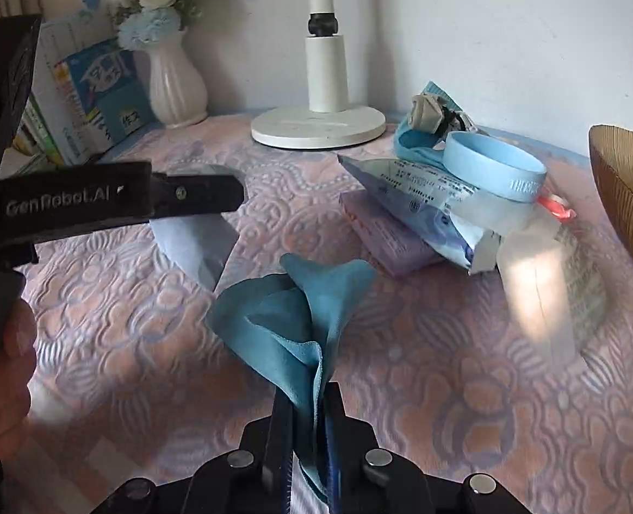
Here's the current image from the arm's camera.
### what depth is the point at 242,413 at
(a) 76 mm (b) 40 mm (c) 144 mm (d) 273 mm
c

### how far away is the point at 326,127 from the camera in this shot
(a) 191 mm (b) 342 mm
b

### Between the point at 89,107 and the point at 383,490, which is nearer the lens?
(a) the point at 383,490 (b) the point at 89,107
a

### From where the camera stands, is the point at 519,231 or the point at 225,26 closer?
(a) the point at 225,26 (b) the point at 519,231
b

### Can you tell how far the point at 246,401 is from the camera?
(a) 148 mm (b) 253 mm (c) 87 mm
a

